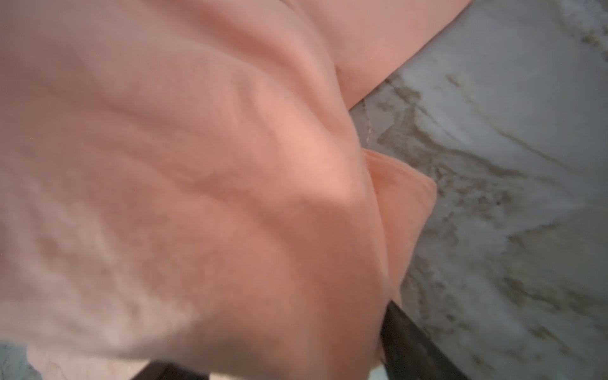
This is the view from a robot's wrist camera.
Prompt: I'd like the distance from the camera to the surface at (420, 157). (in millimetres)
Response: 105 mm.

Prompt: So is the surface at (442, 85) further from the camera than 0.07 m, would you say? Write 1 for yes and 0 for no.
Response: 1

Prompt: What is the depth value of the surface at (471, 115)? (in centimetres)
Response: 10.0 cm.

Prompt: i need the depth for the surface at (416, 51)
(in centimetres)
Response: 11.1 cm.

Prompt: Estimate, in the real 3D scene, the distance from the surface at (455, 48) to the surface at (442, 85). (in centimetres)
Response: 1.8 cm.

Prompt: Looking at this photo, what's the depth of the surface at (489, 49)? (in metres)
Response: 0.100 m.

